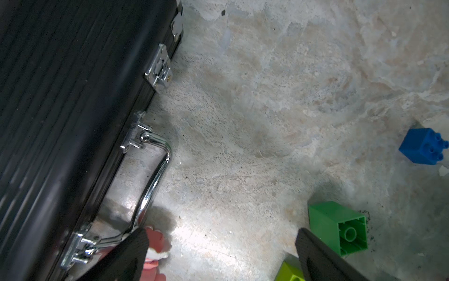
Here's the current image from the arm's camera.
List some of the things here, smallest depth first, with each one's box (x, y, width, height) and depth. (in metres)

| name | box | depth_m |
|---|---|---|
| black briefcase | [0, 0, 183, 281] | 0.093 |
| pink toy figure | [140, 226, 30, 55] | 0.134 |
| green toy block | [309, 201, 59, 55] | 0.154 |

